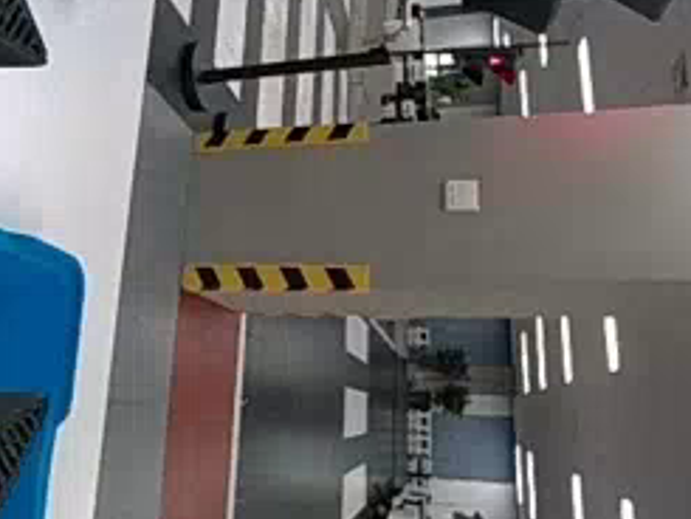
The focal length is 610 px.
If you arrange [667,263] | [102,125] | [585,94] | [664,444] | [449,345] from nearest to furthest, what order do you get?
[102,125] → [667,263] → [664,444] → [585,94] → [449,345]

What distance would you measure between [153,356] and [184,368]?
0.43 meters

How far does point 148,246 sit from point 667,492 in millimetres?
4577

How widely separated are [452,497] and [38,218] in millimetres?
14885

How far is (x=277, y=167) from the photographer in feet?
8.58

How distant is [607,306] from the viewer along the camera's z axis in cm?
273.7

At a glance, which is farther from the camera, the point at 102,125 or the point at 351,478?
the point at 351,478

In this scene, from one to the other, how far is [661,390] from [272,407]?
3.09m

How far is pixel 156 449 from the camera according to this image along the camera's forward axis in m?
2.34

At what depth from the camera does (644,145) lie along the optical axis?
2.39 metres

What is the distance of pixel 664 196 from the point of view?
2334mm

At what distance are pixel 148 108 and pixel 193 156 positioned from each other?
439 millimetres

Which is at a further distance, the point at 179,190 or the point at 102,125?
the point at 179,190

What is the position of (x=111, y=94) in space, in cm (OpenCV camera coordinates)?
(-25.3, -17.8, 62.6)

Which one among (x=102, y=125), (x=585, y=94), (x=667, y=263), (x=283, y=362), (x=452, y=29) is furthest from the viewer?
(x=452, y=29)

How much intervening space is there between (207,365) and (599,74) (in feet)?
17.61

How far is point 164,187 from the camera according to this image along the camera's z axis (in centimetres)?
242.0

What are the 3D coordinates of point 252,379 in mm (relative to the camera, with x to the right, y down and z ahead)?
(-564, 709, 3634)

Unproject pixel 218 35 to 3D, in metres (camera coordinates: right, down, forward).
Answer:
(-0.661, -1.164, 3.056)

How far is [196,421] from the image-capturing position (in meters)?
2.85

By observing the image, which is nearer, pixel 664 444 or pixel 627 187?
pixel 627 187

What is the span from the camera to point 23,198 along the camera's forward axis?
1.615 feet

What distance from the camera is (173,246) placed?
8.198 ft
